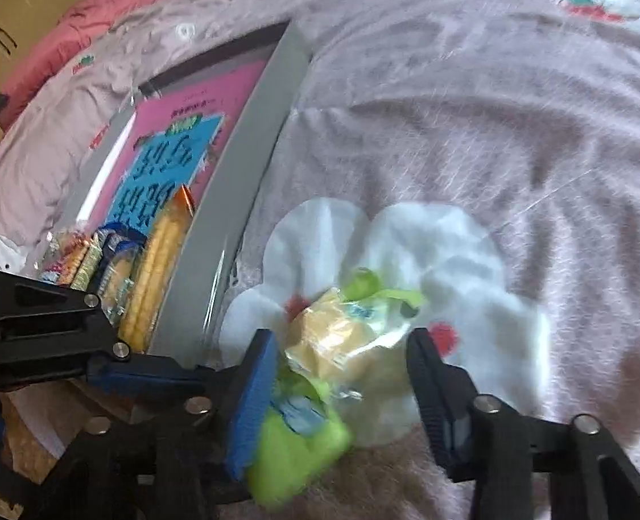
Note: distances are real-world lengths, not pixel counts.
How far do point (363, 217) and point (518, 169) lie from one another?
71 mm

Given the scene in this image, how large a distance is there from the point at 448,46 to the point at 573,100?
0.094 m

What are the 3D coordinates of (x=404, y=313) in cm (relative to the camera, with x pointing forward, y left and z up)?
(12.8, -3.2, -2.0)

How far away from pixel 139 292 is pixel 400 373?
0.124m

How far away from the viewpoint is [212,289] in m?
0.175

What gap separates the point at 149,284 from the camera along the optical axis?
0.154 meters

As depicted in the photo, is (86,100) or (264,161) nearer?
(264,161)

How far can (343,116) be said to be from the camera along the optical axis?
188mm

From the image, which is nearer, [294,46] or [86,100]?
[294,46]

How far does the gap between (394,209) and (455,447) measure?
100mm

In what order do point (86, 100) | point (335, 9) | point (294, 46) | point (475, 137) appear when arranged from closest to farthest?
point (475, 137) < point (294, 46) < point (335, 9) < point (86, 100)

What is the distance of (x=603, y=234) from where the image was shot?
0.103 metres

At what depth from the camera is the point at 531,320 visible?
10.7 cm

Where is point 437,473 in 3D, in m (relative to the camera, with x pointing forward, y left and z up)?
(0.097, -0.038, -0.073)

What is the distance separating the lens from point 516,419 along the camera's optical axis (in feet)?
0.225

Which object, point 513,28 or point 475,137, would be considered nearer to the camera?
point 475,137

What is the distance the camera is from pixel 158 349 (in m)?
0.144

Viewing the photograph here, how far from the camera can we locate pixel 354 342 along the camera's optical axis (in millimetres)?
118

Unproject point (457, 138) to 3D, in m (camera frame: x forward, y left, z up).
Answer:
(0.141, -0.061, 0.054)

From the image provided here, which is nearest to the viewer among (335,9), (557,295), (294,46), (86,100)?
(557,295)

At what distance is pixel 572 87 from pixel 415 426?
0.166 metres

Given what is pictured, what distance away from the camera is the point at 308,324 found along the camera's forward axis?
11.8 cm

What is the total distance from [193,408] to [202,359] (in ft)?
0.310
